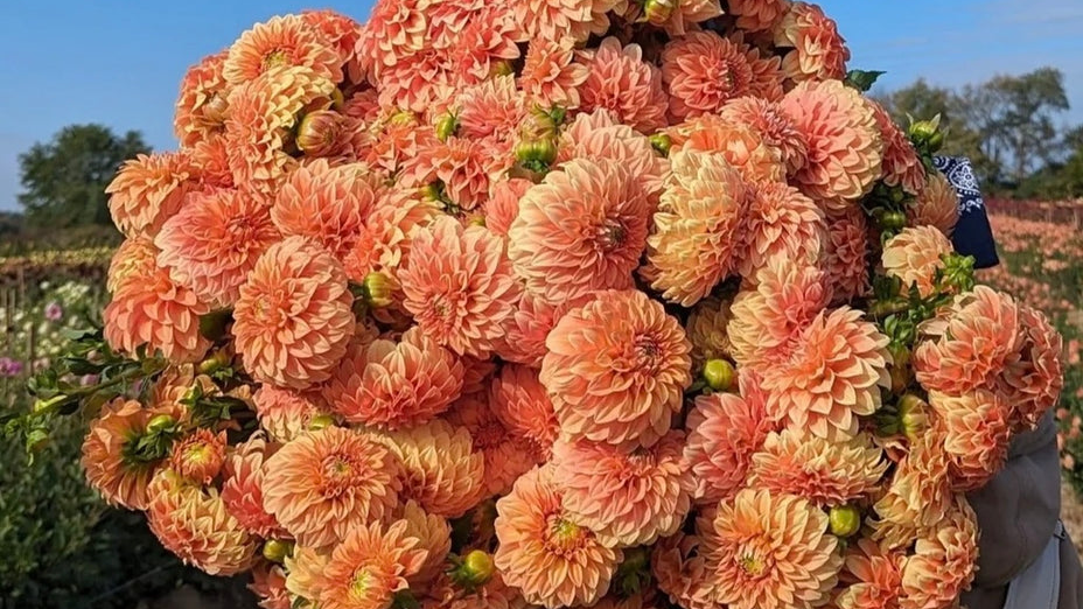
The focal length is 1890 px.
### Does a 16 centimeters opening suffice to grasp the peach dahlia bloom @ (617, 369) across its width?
Yes.

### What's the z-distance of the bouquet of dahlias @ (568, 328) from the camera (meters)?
1.227

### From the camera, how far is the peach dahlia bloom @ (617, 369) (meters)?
1.216

